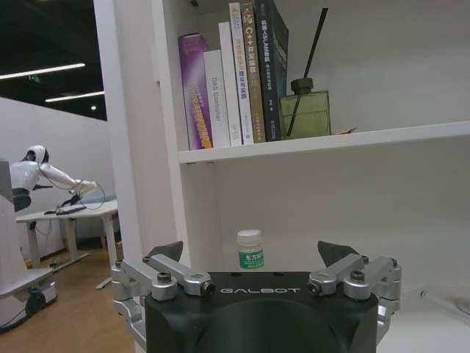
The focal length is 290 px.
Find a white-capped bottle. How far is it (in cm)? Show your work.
Location: (250, 249)
Edge pixels: (237, 250), (262, 248)
Apparent size = √((262 - 237)² + (250 - 248)²) = 25 px
Physical size ≈ 4.1 cm
Depth = focal length × physical size / apparent size = 290 × 4.1 / 25 = 47.6 cm
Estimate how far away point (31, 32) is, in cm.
479.9
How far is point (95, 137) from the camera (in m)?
5.01
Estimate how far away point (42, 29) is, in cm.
455.7
